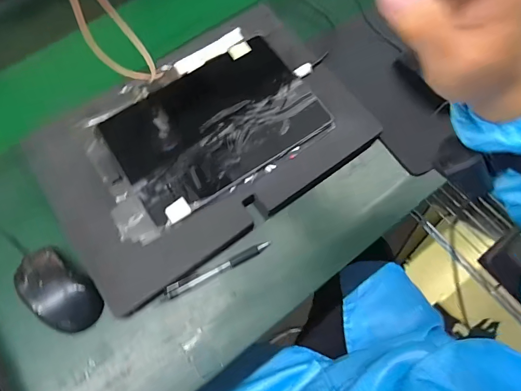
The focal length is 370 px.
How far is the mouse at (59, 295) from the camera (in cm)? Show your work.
Edge pixels: (22, 258), (95, 323)
Actual size ≈ 11.1 cm
Size in pixels = √((95 − 22)² + (323 − 258)²) = 98 px
Depth = focal length × actual size / size in pixels = 370 × 11.1 / 98 = 41.9 cm
